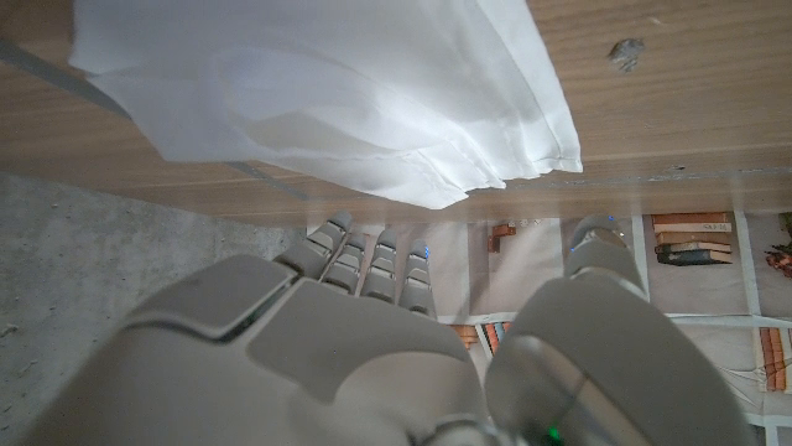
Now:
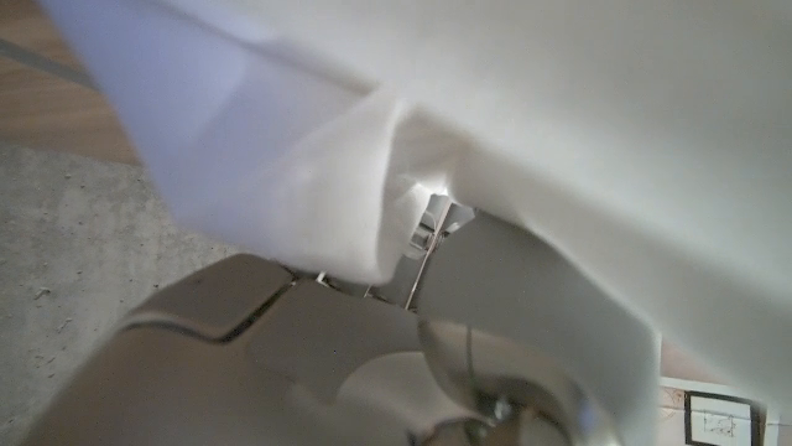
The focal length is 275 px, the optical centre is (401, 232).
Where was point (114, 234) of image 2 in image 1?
[95, 267]
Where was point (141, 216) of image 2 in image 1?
[126, 248]
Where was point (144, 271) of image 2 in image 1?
[123, 308]
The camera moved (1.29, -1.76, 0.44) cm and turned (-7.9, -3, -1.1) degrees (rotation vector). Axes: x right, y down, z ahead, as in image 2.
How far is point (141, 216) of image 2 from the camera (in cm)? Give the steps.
Match in image 1: (126, 248)
Lens distortion: small
Without the rotation = (126, 248) rotated by (7.9, 3, 1.1) degrees = (153, 205)
Disparity in x = 153 - 141 = 12 px
Pixels from centre = 153 - 401 = -248 px
Depth = (focal length * move right - pixels from centre * move ahead) / disparity = (275 * 1.29 - (-248) * 0.44) / 12 = (354.75 - (-109.12)) / 12 = 463.87 / 12 = 38.7 cm
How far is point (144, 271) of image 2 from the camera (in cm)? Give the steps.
Match in image 1: (123, 308)
Lens distortion: small
Without the rotation = (123, 308) rotated by (7.9, 3, 1.1) degrees = (156, 261)
Disparity in x = 156 - 144 = 12 px
Pixels from centre = 156 - 401 = -245 px
Depth = (focal length * move right - pixels from centre * move ahead) / disparity = (275 * 1.29 - (-245) * 0.44) / 12 = (354.75 - (-107.8)) / 12 = 462.55 / 12 = 38.5 cm
